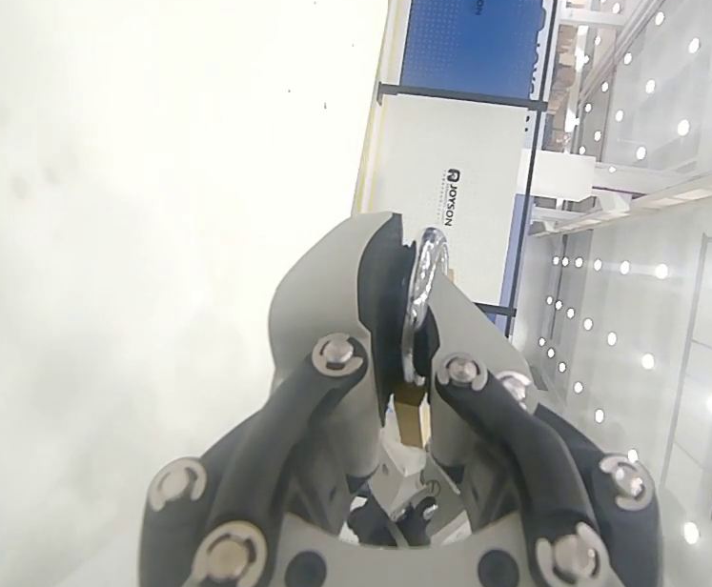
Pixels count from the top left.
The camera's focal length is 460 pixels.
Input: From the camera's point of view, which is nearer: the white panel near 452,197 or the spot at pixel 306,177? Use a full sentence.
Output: Of the spot at pixel 306,177 and the white panel near 452,197, the one nearer the lens is the spot at pixel 306,177.
